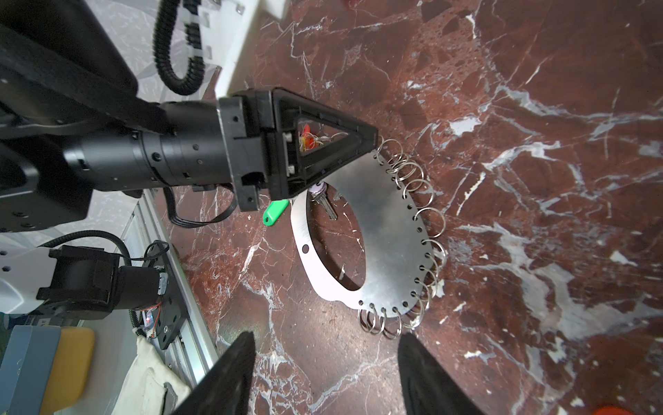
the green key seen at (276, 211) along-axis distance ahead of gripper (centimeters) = 19.9
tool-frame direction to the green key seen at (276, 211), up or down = down
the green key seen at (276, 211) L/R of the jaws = left
